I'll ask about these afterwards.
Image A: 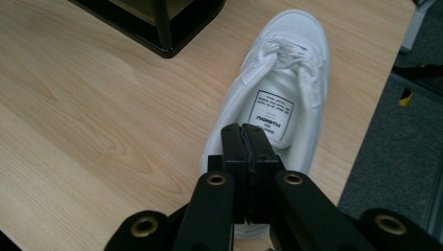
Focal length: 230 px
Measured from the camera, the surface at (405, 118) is 109.2 centimeters away.
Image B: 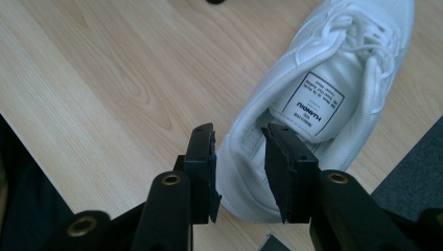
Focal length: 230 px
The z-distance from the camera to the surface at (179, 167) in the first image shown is 24.3 centimeters.
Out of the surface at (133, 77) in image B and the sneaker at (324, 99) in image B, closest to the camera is the sneaker at (324, 99) in image B.
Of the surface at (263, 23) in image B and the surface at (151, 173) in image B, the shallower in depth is the surface at (151, 173) in image B.
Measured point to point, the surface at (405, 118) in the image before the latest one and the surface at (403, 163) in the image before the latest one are 23.6 centimeters apart.
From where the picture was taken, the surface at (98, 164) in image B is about 22.0 centimeters away.
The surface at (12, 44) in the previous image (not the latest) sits 30.2 centimeters from the camera.
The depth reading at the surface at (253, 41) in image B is 25.5 centimeters.
